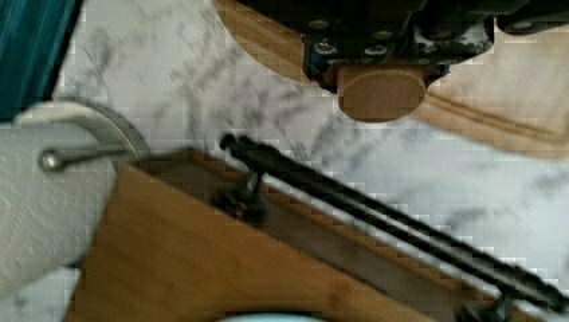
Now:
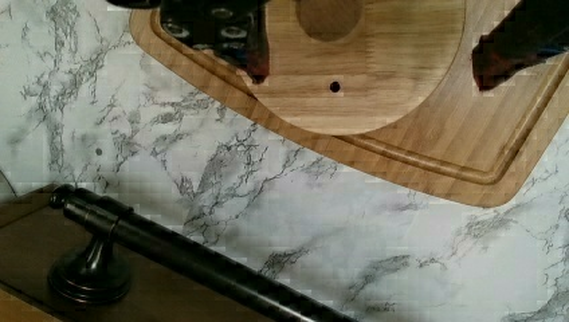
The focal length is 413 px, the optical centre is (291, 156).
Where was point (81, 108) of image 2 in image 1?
[220, 88]
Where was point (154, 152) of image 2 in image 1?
[277, 123]
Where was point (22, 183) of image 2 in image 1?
[161, 149]
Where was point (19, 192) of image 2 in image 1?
[157, 153]
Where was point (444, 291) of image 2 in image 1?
[517, 239]
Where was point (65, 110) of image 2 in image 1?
[206, 89]
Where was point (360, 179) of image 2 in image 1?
[448, 143]
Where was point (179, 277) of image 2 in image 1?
[299, 219]
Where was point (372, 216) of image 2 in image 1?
[457, 174]
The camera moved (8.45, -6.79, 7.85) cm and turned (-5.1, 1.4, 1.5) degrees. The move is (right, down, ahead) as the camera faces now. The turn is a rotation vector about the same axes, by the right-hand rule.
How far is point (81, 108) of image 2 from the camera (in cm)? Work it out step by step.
Same point in image 1: (220, 88)
Lens distortion: small
With the camera's turn undone = (220, 88) rotated by (5.1, -1.4, -1.5) degrees = (206, 51)
Parallax in x = 206 − 81 = 125 px
Pixels from centre = 206 − 291 = -85 px
Depth = (focal length × move right − pixels from centre × move ahead) / parallax = (413 × 8.45 − (-85) × 7.85) / 125 = (3489.85 − (-667.25)) / 125 = 4157.1 / 125 = 33.3 cm
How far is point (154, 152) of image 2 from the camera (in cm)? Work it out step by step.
Same point in image 1: (277, 123)
Lens distortion: small
With the camera's turn undone = (277, 123) rotated by (5.1, -1.4, -1.5) degrees = (265, 86)
Parallax in x = 265 − 154 = 111 px
Pixels from centre = 265 − 291 = -26 px
Depth = (focal length × move right − pixels from centre × move ahead) / parallax = (413 × 8.45 − (-26) × 7.85) / 111 = (3489.85 − (-204.1)) / 111 = 3693.95 / 111 = 33.3 cm
